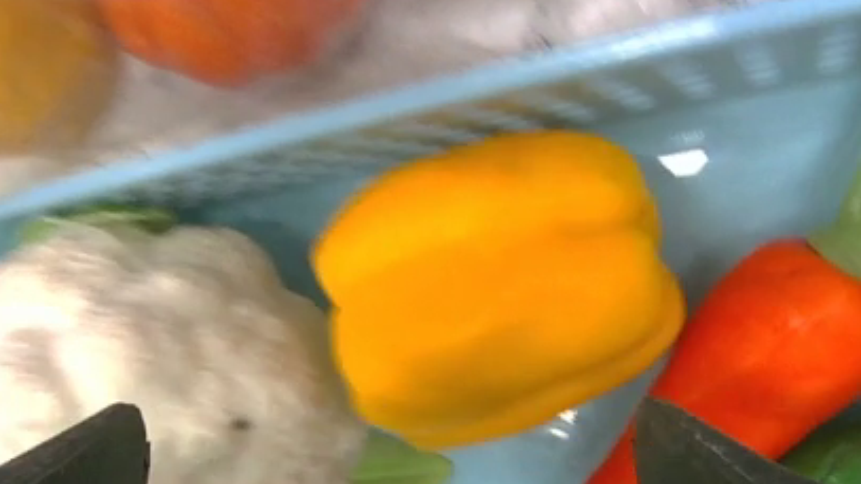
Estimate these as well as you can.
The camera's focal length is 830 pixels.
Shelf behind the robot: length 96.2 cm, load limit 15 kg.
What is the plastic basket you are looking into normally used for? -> Holding and carrying things
Need to know: does aligning with the point near (756, 373) require a leftward move of the jaws? Return a boolean. -> false
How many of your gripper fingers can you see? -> You can see two gripper fingers.
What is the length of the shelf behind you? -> The shelf behind you is 96.2 cm long.
Relative to the gripper, how far over to the left or right is the blue basket near (587, 62)? In millimetres, please. Roughly is fine. Spell it out. -> right thirty-seven millimetres
I need to line up with the yellow pepper near (491, 286). How far sideways? In millimetres, please. Roughly is fine. Spell it out. -> right twenty-two millimetres
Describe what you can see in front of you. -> A blue plastic basket holds a yellow bell pepper, a cauliflower and a long red vegetable, with blurry orange and yellow round objects outside it and dark gripper fingers at the bottom corners.
